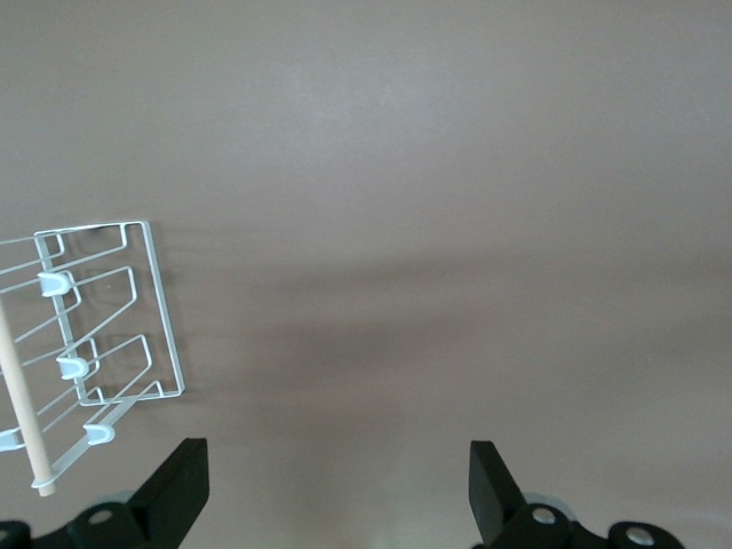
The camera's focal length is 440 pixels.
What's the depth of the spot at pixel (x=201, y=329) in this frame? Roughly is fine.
Roughly 56cm
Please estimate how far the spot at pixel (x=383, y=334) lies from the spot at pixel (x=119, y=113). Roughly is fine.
Roughly 40cm
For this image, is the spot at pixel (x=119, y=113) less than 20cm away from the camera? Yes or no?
No
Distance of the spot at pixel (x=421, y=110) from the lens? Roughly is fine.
Roughly 50cm
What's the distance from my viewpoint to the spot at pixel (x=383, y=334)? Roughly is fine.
Roughly 56cm
